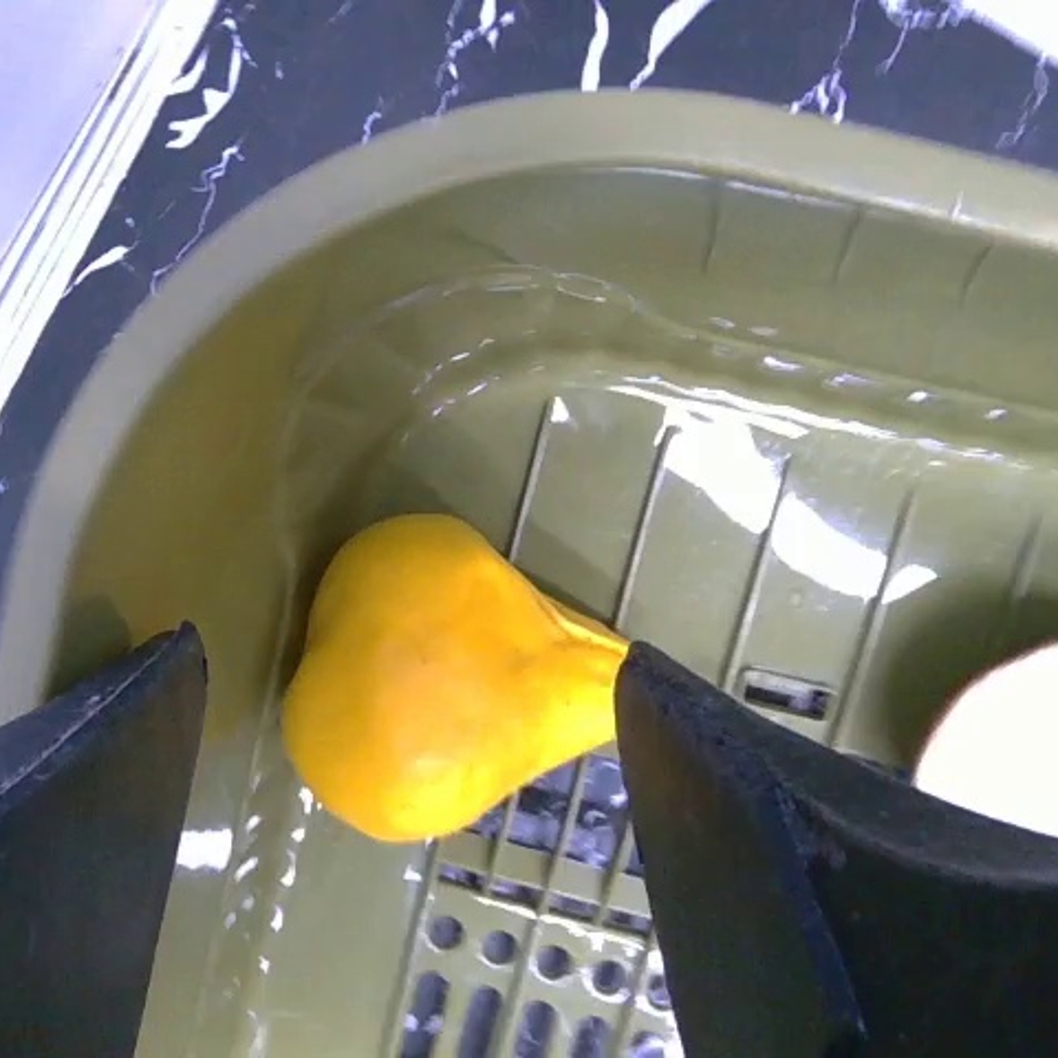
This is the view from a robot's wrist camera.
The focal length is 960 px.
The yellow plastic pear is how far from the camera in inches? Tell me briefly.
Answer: Around 7.8 in.
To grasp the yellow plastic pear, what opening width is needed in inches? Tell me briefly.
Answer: Roughly 2.4 in.
